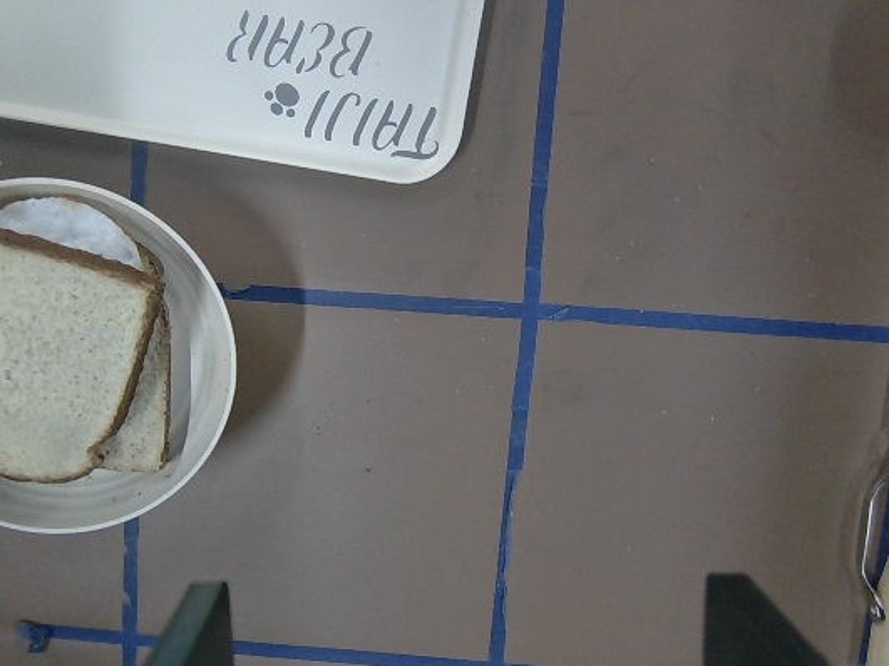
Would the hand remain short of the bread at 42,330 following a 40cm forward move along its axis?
nope

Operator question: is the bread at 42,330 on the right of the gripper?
nope

